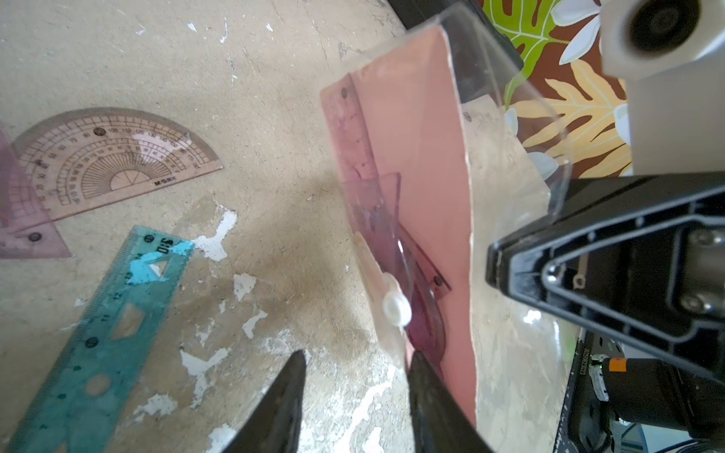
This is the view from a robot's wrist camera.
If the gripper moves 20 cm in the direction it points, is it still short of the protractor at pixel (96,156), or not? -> Nope
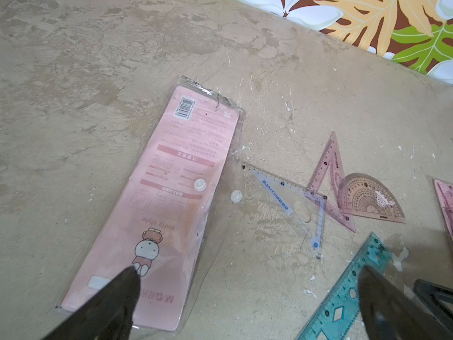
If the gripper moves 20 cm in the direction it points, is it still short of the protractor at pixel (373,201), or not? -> Nope
